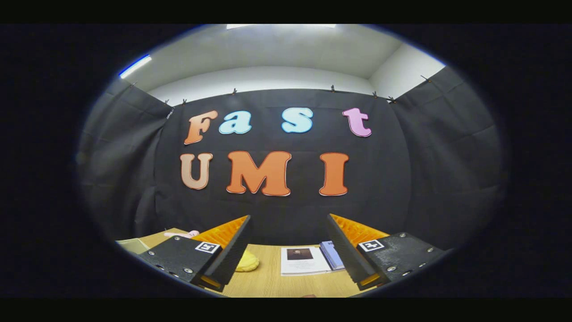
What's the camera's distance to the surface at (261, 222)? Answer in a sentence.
Measured from the camera, the surface at (261, 222) is 0.648 m away.
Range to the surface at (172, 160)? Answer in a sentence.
The surface at (172, 160) has a depth from the camera of 0.684 m.
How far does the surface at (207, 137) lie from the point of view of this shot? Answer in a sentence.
From the viewpoint of this photo, the surface at (207, 137) is 0.717 m away.
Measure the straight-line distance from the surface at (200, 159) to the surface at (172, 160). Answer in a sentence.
The Euclidean distance from the surface at (200, 159) to the surface at (172, 160) measures 0.234 m.
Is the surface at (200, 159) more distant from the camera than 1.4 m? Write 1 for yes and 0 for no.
0
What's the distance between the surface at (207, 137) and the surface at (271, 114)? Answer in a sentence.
The vector from the surface at (207, 137) to the surface at (271, 114) has a length of 0.390 m.
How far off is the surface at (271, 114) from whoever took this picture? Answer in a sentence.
The surface at (271, 114) appears at a camera distance of 0.737 m.
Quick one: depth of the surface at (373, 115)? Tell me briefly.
The surface at (373, 115) is at a depth of 0.750 m.
